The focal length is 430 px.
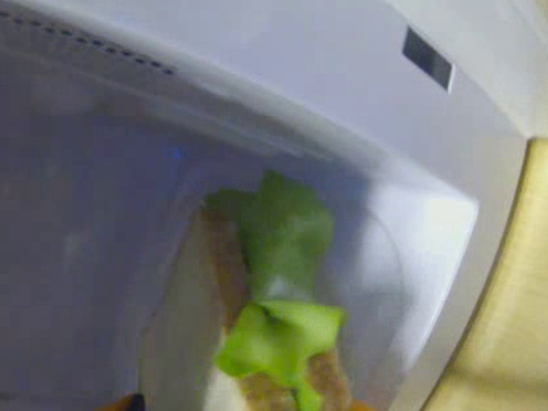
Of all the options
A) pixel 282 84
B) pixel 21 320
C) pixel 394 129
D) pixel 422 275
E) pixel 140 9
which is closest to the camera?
pixel 140 9

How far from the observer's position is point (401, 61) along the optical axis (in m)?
0.11

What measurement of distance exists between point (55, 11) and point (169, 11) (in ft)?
0.08

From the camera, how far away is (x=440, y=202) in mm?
162

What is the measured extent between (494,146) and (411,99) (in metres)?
0.06

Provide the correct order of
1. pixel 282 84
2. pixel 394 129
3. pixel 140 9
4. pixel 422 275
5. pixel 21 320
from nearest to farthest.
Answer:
1. pixel 140 9
2. pixel 282 84
3. pixel 394 129
4. pixel 422 275
5. pixel 21 320

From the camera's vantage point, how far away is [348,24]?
0.328 ft

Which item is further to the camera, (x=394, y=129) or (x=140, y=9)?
(x=394, y=129)

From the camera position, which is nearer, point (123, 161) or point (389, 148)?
point (389, 148)

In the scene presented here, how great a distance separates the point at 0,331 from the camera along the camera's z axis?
20.2cm

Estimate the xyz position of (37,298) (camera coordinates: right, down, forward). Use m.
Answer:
(-0.138, 0.062, 0.214)

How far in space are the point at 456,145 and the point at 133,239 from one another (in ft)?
0.60

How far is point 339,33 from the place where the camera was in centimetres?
9.9

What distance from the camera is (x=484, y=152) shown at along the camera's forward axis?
0.15 metres

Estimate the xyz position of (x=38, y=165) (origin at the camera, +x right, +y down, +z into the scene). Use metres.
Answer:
(-0.124, -0.026, 0.198)

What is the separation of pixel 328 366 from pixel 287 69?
0.09 m

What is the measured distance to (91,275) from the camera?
0.749 ft

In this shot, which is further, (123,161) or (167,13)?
(123,161)

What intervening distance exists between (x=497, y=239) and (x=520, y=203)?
0.082 ft

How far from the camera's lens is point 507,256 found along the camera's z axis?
17.4 centimetres

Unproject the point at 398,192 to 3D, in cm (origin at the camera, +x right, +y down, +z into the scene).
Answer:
(5.4, -0.6, 17.7)

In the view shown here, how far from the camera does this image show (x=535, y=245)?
163mm
